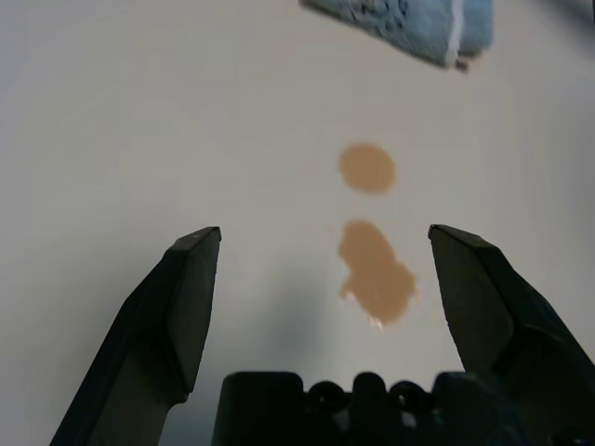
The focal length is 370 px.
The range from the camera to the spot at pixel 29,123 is 21.6 centimeters.
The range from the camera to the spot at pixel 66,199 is 20.0 centimeters.
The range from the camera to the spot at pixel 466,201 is 26.5 centimeters.
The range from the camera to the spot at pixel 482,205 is 26.6 centimeters.
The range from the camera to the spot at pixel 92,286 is 18.3 centimeters.
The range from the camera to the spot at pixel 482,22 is 33.0 centimeters.
